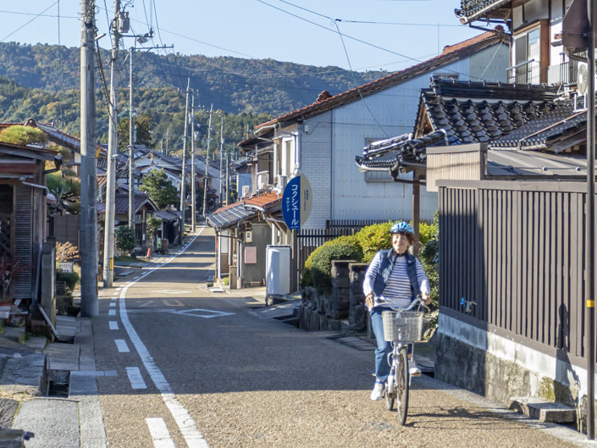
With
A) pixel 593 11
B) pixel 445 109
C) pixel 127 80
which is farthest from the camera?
pixel 127 80

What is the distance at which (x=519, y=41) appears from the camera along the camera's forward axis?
16.5m

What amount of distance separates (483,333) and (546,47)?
9862 millimetres

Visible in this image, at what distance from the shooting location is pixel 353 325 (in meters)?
13.3

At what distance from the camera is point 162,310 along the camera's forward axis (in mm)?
20425

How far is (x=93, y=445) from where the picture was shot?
568 cm

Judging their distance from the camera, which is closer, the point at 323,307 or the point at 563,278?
the point at 563,278

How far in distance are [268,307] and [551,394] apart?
51.3 feet

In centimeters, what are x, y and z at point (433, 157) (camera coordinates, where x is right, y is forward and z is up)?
(192, 1023, 95)

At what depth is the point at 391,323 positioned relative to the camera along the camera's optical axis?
6.55 meters

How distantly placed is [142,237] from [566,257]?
178 ft

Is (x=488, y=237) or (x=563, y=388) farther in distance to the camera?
(x=488, y=237)

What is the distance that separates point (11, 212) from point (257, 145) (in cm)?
2169

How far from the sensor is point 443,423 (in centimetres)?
643

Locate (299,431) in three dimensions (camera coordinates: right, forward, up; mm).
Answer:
(7, 6138, -1767)

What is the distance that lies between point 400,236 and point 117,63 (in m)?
27.1

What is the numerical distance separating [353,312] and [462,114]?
446cm

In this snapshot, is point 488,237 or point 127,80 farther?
point 127,80

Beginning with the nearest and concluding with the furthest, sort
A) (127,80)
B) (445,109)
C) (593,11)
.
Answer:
(593,11) < (445,109) < (127,80)

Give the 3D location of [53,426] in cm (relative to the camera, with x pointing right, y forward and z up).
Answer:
(-207, 613, -171)

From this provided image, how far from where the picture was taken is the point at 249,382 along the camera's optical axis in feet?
27.3

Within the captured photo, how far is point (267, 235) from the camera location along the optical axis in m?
32.2

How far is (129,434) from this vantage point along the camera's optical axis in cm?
602
